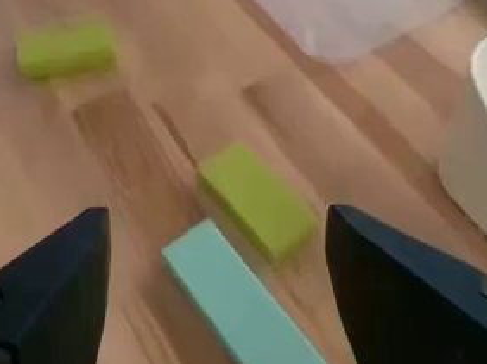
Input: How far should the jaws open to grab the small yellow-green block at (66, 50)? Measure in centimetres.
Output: 3.0 centimetres
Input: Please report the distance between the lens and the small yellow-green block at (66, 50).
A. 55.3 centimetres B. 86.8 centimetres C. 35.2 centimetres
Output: C.
